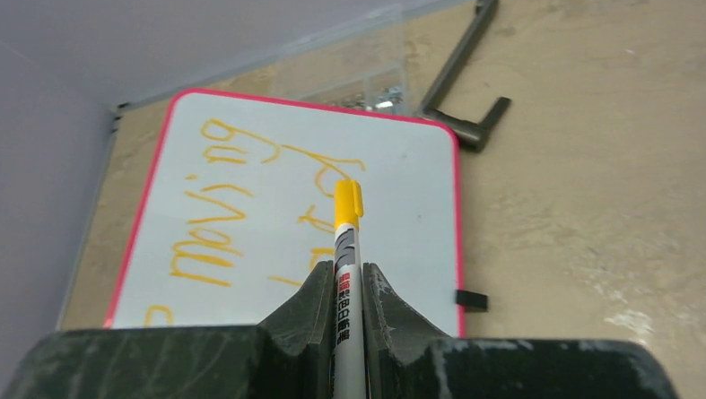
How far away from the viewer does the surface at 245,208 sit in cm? 35.9cm
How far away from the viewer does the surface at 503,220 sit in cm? 39.6cm
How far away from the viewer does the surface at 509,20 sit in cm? 48.6cm
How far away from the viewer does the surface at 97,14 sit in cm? 60.0cm
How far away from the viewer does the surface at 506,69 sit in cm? 46.0cm
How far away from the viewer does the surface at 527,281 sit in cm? 36.6cm
